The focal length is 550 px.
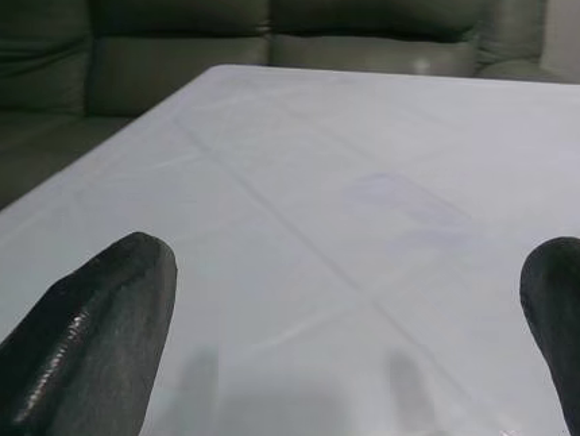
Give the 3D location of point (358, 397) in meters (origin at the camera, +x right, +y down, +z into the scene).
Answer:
(0.026, 0.069, 0.208)

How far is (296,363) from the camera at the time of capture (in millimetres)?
224

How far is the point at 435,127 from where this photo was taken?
0.484m

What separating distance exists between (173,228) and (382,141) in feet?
0.677

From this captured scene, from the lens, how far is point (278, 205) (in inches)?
13.66

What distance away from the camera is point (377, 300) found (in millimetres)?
261

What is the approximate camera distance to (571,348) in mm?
84

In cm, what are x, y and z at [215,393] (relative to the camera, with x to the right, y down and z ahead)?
(-2.9, 6.7, 20.9)

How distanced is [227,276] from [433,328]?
105mm

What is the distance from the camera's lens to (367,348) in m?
0.231

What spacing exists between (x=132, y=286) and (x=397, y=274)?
0.214 metres

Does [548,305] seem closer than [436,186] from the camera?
Yes

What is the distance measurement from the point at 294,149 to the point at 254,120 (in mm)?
79

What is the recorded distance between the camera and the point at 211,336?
0.238m

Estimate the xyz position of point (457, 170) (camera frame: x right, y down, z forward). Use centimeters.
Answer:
(12.3, -3.4, 39.8)

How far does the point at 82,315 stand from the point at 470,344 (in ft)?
0.651

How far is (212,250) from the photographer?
0.301 m

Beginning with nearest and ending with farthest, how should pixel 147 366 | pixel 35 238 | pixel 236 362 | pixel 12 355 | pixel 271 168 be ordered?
pixel 12 355, pixel 147 366, pixel 236 362, pixel 35 238, pixel 271 168

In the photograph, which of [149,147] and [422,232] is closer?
[422,232]

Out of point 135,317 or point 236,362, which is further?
point 236,362

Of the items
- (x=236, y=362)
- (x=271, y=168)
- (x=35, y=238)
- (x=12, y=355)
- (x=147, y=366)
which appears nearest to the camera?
(x=12, y=355)

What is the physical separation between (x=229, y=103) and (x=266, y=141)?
0.384 feet

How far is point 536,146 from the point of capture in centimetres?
44.4
